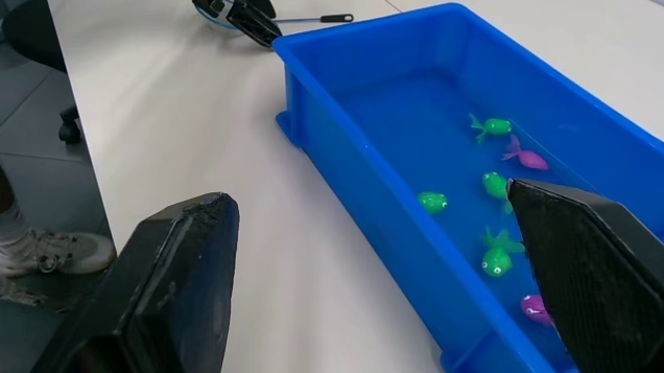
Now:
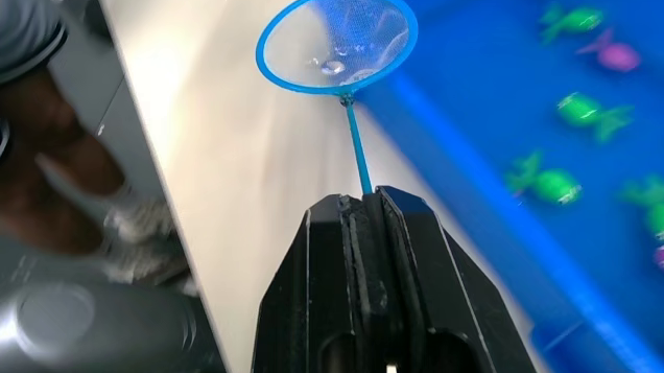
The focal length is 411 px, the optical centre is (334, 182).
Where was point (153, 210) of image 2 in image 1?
[40, 241]
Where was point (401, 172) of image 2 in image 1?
[332, 212]
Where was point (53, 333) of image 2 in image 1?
out of view
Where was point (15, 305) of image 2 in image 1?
out of view
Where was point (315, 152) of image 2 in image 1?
[260, 188]
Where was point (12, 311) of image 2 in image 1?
out of view
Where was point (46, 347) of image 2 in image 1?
out of view
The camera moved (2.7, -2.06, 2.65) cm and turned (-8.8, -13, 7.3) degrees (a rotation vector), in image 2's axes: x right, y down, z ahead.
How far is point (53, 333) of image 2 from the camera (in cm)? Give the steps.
Same point in image 1: out of view, so can't triangulate
Depth ≈ 33.6 cm
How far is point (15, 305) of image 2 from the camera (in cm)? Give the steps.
Same point in image 1: out of view, so can't triangulate
Depth ≈ 32.9 cm
